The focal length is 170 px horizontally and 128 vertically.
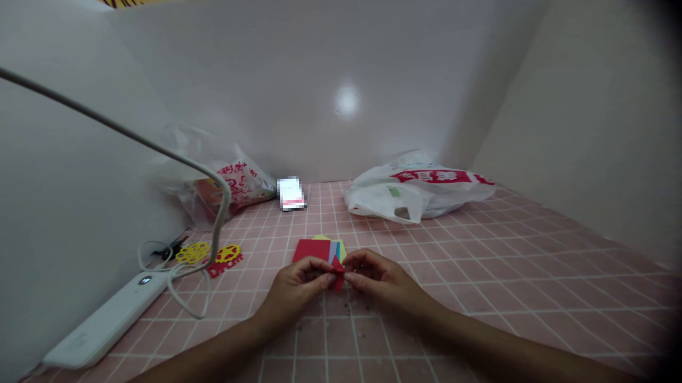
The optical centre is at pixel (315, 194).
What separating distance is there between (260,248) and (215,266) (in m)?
0.102

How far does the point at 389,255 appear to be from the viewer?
13.04 inches

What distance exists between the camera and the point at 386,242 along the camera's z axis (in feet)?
1.182

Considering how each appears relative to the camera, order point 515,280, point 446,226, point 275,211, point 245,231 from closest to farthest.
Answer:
1. point 515,280
2. point 446,226
3. point 245,231
4. point 275,211

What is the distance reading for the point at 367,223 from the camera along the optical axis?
0.417 meters

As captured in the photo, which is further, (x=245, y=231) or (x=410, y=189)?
(x=245, y=231)

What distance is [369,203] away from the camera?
0.352 m

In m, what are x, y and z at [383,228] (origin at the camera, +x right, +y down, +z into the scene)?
(0.163, 0.107, 0.396)

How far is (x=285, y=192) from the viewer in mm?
545

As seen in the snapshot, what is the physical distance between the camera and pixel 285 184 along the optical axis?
1.903 ft

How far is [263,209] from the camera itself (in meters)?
0.545

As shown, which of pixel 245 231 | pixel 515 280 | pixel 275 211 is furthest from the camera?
pixel 275 211

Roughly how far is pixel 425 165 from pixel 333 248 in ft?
1.508

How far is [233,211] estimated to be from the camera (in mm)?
511

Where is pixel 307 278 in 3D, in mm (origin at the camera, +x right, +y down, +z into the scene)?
(-13, 176, 262)

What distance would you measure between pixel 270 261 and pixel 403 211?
0.352 m

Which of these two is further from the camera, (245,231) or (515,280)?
(245,231)

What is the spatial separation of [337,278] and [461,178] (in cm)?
35.2

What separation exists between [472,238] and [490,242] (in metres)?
0.026

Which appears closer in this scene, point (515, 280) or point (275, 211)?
point (515, 280)

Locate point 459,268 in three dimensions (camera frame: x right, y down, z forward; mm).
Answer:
(252, 171, 289)

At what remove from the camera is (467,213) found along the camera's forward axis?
16.22 inches

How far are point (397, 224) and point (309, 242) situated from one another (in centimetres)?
21.8
